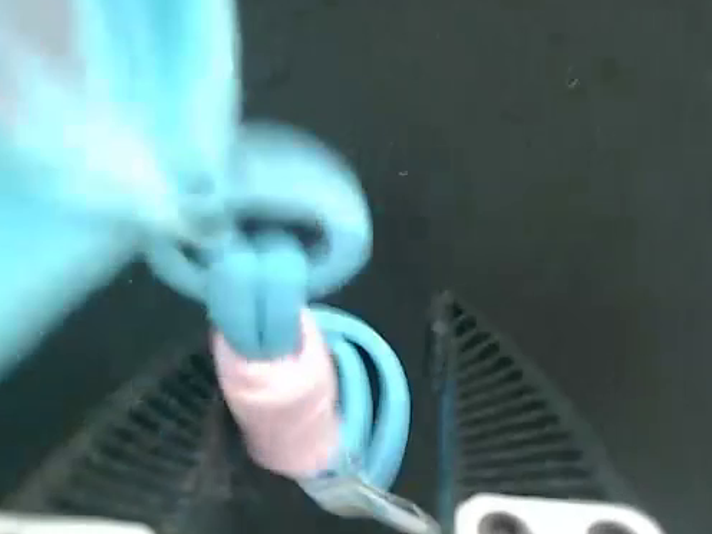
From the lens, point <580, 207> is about 21.2 centimetres away.
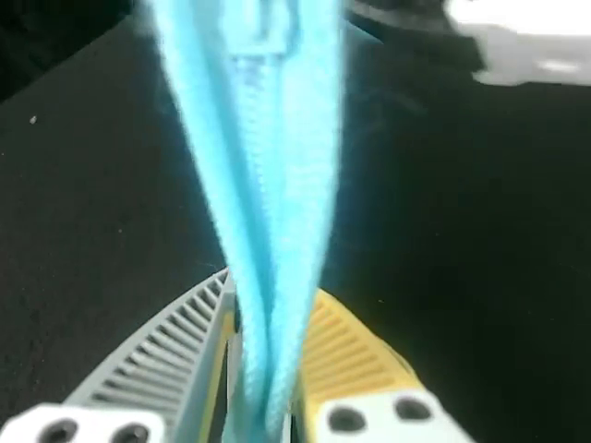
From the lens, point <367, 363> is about 9.7 centimetres away.
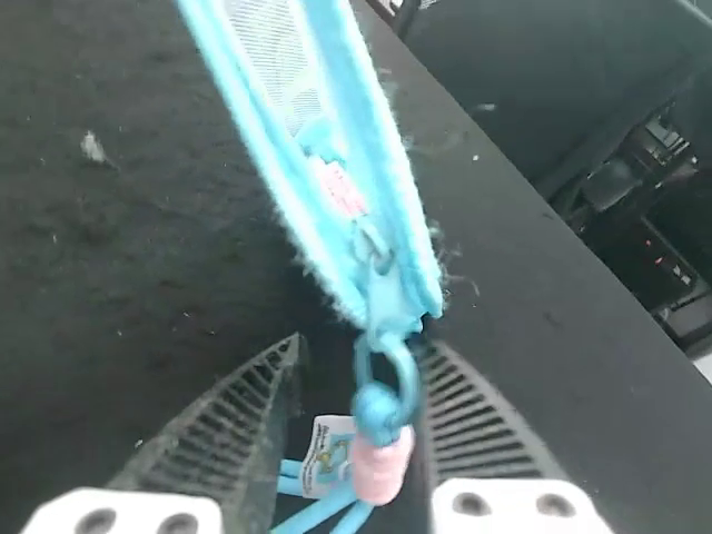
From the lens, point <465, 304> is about 30.6 centimetres away.
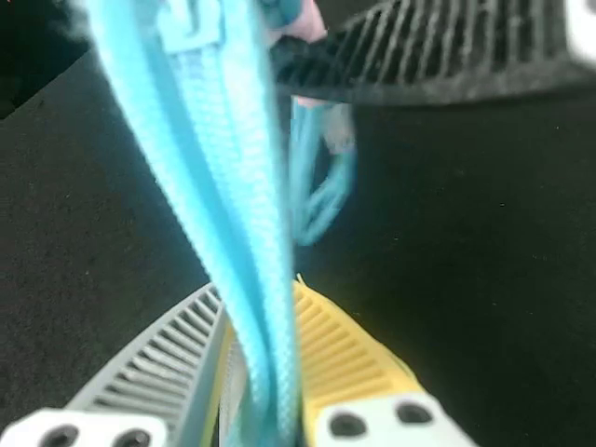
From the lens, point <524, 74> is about 7.2 centimetres away.
